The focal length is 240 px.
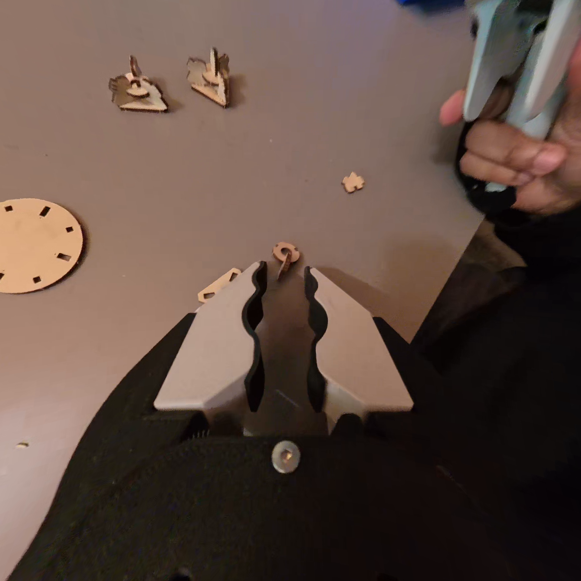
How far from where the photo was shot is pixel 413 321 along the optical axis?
0.555 ft

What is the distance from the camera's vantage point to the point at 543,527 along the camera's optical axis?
130 mm

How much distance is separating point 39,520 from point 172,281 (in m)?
0.118

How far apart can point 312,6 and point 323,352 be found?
1.038ft

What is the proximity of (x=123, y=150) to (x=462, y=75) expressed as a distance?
322 mm

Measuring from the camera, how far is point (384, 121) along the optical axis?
20.9 centimetres

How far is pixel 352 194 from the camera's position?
184 mm

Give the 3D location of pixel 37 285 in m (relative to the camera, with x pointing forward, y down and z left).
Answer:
(0.124, -0.003, 0.129)

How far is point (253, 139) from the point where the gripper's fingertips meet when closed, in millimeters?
101

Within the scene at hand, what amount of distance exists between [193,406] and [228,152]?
166 mm

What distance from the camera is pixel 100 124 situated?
15.4 cm

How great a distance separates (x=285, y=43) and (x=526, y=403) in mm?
320

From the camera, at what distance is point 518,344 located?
169mm

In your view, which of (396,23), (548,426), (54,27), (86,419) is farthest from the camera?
(396,23)

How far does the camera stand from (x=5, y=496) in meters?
0.106

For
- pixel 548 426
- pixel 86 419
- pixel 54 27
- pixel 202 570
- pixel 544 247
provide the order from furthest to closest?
pixel 544 247
pixel 54 27
pixel 548 426
pixel 86 419
pixel 202 570

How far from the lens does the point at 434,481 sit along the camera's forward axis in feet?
0.153

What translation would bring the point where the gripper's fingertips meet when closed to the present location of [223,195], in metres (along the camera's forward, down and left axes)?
(0.009, -0.049, 0.045)

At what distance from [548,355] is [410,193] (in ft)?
0.467

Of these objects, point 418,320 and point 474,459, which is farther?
point 418,320

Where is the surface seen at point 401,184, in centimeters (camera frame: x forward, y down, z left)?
(19.6, -8.5, -8.9)

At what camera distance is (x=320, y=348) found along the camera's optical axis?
0.080 metres

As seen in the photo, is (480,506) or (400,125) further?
(400,125)

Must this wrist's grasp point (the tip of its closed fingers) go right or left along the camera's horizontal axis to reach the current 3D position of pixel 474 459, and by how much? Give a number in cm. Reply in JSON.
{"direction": "right", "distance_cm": 4.0}

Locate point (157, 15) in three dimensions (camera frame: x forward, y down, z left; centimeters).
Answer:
(18.4, -20.8, 10.0)

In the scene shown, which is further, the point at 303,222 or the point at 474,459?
the point at 303,222

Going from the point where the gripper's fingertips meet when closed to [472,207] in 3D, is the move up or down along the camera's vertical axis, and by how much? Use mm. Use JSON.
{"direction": "up", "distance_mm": 57}
